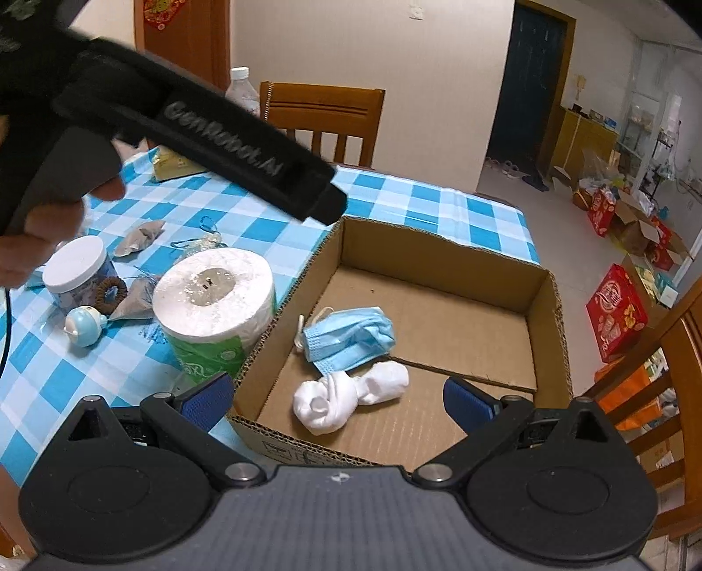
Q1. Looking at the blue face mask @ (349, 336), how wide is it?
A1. Roughly 2.0 in.

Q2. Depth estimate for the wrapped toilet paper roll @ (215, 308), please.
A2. The camera is 8.8 in from the wrapped toilet paper roll @ (215, 308).

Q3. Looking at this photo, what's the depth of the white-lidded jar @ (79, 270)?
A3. About 11.2 in from the camera.

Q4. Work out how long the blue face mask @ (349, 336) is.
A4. I'd put the blue face mask @ (349, 336) at 3.2 in.

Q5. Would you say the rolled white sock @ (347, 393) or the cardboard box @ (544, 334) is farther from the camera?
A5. The cardboard box, it's more distant.

